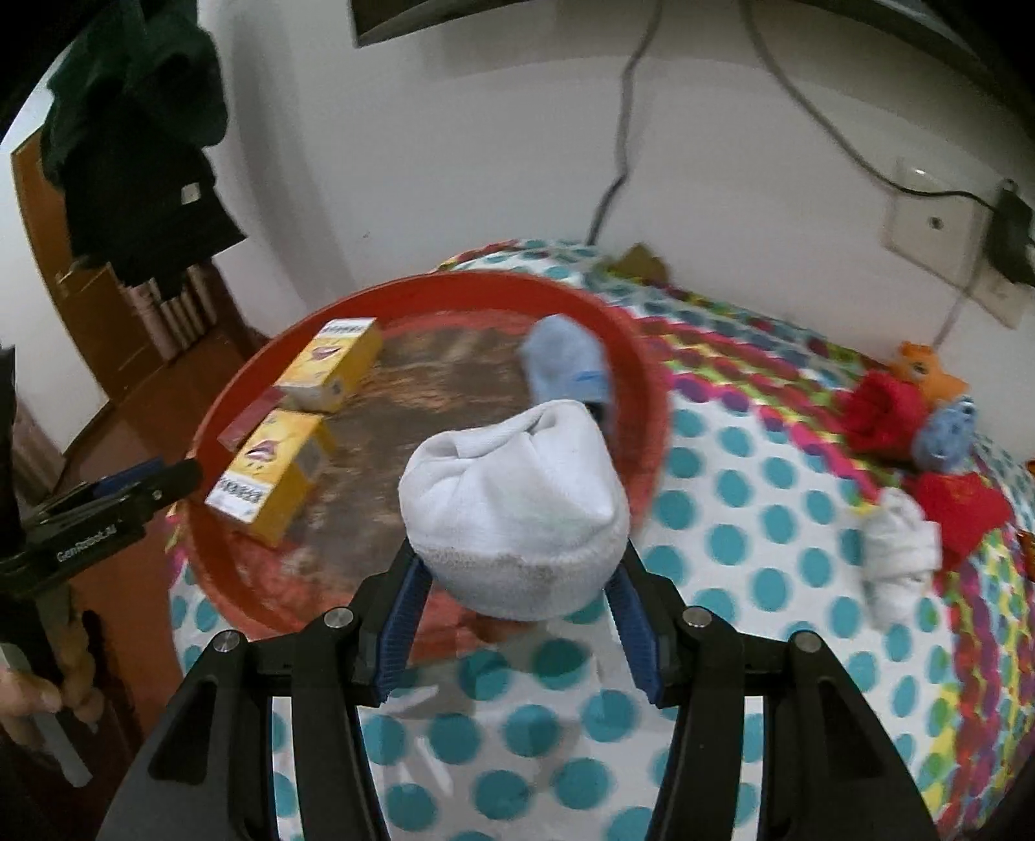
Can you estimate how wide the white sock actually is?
5.4 cm
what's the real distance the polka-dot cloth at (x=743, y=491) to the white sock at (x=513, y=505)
16.8 cm
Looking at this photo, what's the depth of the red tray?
24.3 cm
